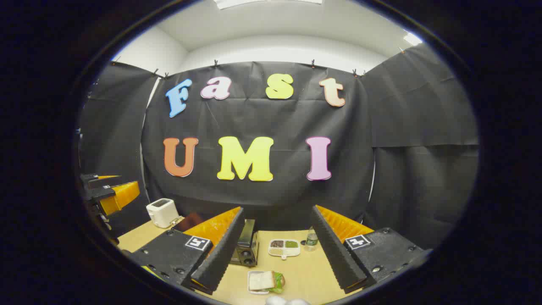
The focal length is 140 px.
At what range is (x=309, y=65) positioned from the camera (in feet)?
2.918

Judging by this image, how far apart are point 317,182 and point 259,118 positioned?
59.6 centimetres

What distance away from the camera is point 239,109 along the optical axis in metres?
0.854

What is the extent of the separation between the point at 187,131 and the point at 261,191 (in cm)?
69.8

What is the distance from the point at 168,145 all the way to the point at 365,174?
4.829 feet

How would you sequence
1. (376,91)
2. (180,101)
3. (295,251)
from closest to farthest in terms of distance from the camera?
(295,251)
(376,91)
(180,101)

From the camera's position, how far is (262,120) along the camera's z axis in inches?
33.77

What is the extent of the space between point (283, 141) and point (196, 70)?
3.492 ft

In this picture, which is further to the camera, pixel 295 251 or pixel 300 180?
pixel 300 180

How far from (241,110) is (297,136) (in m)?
0.419

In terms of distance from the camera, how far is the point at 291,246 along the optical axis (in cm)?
55.3

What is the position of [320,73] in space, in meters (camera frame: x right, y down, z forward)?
(0.400, -0.768, 0.889)

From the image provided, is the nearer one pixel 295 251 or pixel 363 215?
pixel 295 251

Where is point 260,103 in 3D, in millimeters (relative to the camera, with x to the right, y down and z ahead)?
(-82, -400, 863)

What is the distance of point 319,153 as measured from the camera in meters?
0.823

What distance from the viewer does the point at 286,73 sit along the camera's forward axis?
88.1cm

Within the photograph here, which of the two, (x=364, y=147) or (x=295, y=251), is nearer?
(x=295, y=251)

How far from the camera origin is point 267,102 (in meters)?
0.864

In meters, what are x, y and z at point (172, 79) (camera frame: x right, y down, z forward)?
(-0.934, -0.801, 0.818)

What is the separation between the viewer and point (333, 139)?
82.3 cm

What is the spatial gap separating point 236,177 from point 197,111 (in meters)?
0.611

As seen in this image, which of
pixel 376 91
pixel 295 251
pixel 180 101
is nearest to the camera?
pixel 295 251

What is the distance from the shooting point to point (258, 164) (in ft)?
2.724
